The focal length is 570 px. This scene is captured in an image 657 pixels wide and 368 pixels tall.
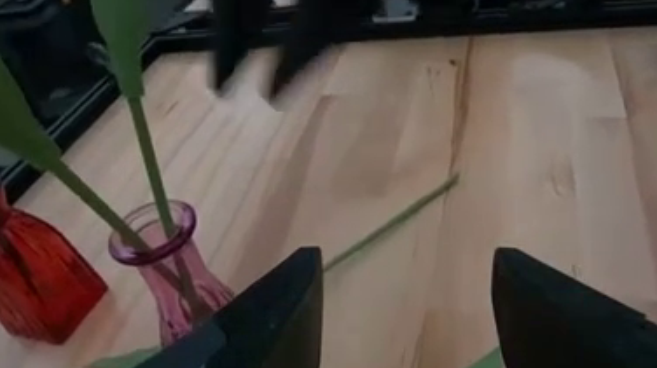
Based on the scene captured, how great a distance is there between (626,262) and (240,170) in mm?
311

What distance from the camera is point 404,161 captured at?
0.458 metres

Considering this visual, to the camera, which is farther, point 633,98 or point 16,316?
point 633,98

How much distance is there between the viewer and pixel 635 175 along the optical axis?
0.391 meters

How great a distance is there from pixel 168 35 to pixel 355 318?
51.3cm

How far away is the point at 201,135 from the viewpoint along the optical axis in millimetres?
556

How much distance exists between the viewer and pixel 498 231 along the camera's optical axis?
14.91 inches

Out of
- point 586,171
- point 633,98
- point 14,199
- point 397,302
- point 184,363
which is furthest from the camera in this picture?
point 14,199

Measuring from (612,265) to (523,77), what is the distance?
237 mm

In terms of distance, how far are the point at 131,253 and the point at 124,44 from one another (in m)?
0.079

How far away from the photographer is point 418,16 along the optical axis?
0.618 metres

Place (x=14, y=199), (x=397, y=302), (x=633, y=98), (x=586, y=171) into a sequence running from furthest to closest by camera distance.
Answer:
(x=14, y=199), (x=633, y=98), (x=586, y=171), (x=397, y=302)

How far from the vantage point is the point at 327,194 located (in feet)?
1.468

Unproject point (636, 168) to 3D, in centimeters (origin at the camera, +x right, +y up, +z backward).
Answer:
(22.4, 1.1, -39.6)

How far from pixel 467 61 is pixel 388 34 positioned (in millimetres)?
108

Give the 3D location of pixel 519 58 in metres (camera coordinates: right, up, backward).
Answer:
(0.189, 0.124, -0.546)

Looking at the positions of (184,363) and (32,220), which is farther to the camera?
(32,220)

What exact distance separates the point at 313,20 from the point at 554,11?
377mm

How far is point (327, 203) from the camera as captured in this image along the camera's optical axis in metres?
0.440

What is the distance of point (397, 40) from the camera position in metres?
0.629

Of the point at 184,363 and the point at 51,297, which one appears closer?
the point at 184,363

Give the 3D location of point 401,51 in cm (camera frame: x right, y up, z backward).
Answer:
(7.9, 14.4, -60.9)

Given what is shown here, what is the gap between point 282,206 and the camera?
448 millimetres
